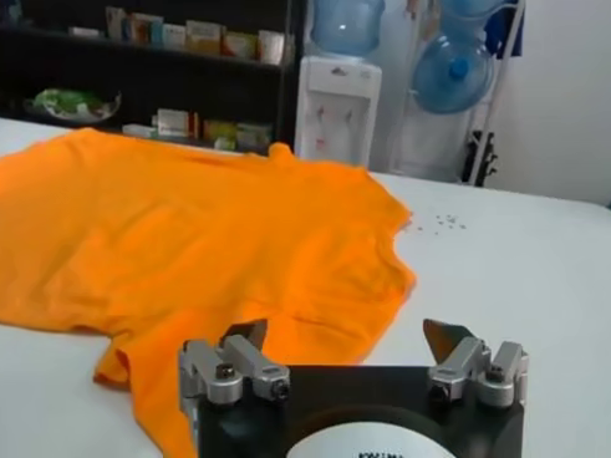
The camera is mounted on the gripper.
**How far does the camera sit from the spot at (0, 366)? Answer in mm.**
267 mm

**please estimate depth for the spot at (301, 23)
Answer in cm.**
170.6 cm

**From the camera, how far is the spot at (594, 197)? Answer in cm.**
191.4 cm

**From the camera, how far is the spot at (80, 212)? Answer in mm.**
456 mm

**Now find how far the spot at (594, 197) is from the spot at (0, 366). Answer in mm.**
2316 mm

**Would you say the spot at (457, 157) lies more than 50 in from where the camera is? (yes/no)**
yes

